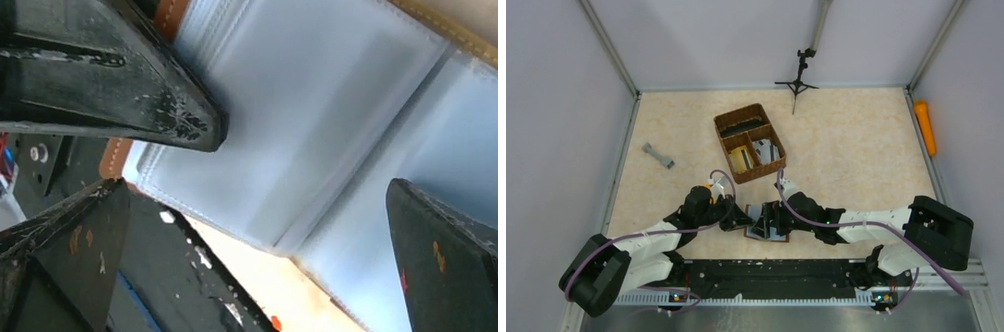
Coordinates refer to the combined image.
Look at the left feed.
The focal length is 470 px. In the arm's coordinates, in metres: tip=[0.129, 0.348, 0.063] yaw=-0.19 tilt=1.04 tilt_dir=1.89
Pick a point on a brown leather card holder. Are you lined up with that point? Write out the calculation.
Brown leather card holder: at (328, 77)
Spot straight below the gripper: (268, 187)
Offset right in the image ≈ 0.025 m
Offset up in the image ≈ 0.034 m
Image right, in the arm's axes = (cos(yaw), sin(yaw)) = (cos(-0.19), sin(-0.19)) = (0.982, -0.189)
Image up, in the arm's axes = (-sin(yaw), cos(yaw)) = (0.189, 0.982)
Move = offset right · image right + offset up · image up = 0.025 · (0.982, -0.189) + 0.034 · (0.189, 0.982) = (0.031, 0.029) m
Goal = tip + move = (0.129, 0.348) + (0.031, 0.029) = (0.160, 0.377) m
Length of the move = √(0.031² + 0.029²) = 0.042 m
Lined up (within 0.02 m)? 0.042 ≥ 0.02, so no
